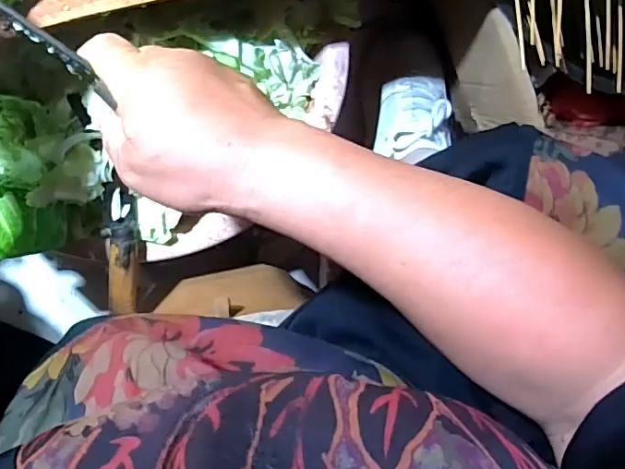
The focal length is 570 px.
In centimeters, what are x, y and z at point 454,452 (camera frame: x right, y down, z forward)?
(4.9, 6.8, 17.3)

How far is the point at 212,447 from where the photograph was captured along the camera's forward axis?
0.16 metres

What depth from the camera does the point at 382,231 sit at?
0.791ft

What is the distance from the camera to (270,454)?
16.6 cm

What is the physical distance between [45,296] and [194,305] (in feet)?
0.81

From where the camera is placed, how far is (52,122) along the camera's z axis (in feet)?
1.39

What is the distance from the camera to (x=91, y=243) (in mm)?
482

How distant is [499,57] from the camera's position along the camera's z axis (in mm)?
519

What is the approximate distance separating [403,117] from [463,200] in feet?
1.30

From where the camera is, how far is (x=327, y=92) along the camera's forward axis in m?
0.51

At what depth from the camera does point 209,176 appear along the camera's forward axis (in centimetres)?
26.2

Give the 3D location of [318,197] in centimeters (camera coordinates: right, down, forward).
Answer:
(0.3, -1.6, 24.7)

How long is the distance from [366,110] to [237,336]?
45.6cm

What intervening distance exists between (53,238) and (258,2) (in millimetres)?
270

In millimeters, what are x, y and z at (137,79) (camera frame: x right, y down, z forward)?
(-81, -77, 260)

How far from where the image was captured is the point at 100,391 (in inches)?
9.70
